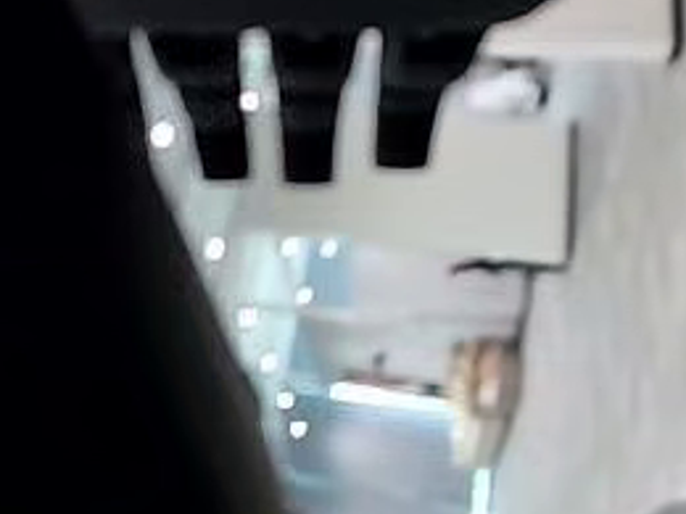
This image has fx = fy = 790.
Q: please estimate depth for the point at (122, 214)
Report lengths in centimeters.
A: It's roughly 5.8 centimeters from the lens.
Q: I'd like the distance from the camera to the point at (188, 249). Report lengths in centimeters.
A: The point at (188, 249) sits about 7.0 centimeters away.
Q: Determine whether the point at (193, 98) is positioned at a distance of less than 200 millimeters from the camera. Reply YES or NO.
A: YES
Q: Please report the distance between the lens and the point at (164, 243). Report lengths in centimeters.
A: 6.4 centimeters, roughly.
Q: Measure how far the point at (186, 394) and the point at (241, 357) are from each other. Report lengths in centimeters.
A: roughly 1.5 centimeters
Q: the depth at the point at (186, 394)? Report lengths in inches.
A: Estimated at 2.7 inches.
